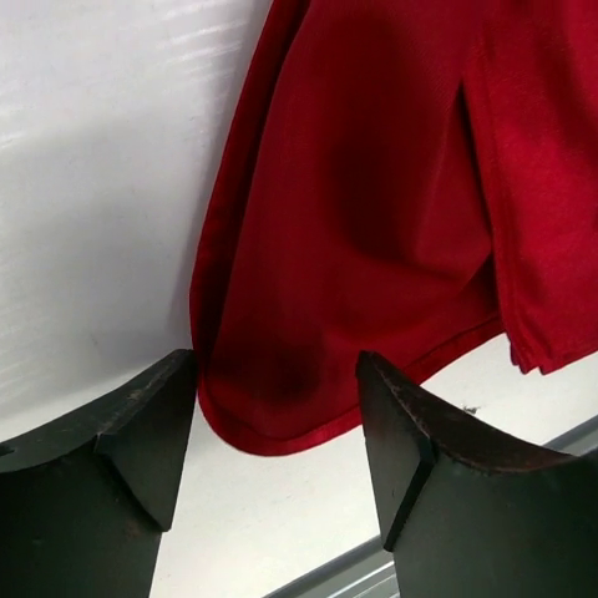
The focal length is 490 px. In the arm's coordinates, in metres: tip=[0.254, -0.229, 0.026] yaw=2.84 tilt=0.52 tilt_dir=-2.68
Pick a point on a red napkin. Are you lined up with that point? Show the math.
Red napkin: pixel (431, 189)
Where the gripper would land: (267, 346)
Offset right in the picture ≈ 0.052 m
Offset up in the picture ≈ 0.045 m
Picture right, in the arm's axes = (cos(yaw), sin(yaw)) = (cos(2.84), sin(2.84)) = (-0.955, 0.297)
Picture up, in the arm's axes = (-sin(yaw), cos(yaw)) = (-0.297, -0.955)
Move = offset right × picture right + offset up × picture up = 0.052 × (-0.955, 0.297) + 0.045 × (-0.297, -0.955) = (-0.063, -0.028) m
Goal = tip + move = (0.254, -0.229) + (-0.063, -0.028) = (0.191, -0.257) m
Distance to move = √((-0.063)² + (-0.028)²) = 0.069 m
Lined up (within 0.02 m)? 0.069 ≥ 0.02, so no
